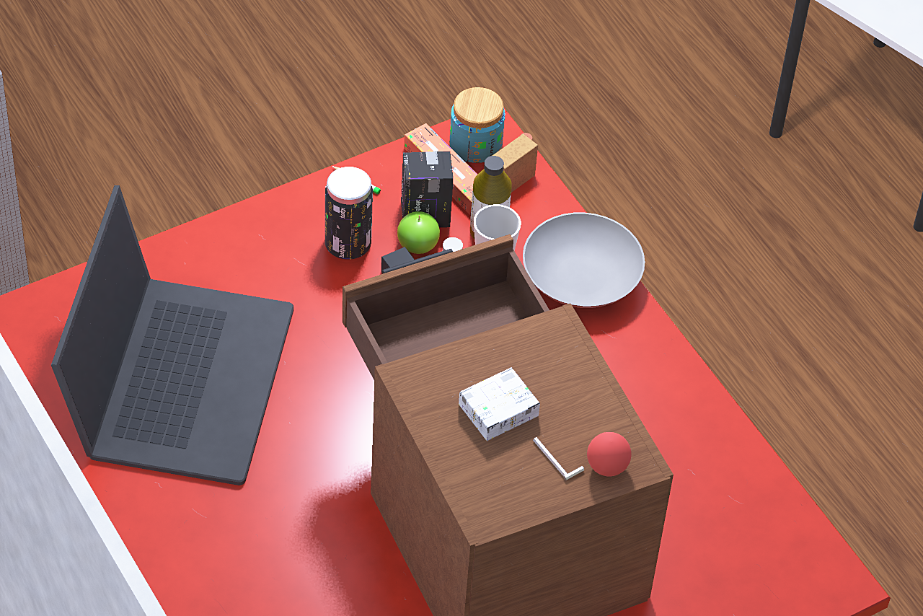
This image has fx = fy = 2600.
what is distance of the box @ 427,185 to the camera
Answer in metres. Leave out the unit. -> 4.04
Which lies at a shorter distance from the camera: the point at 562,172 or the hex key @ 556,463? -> hex key @ 556,463
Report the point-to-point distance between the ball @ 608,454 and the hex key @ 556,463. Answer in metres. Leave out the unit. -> 0.08
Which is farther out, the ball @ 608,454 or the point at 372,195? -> point at 372,195
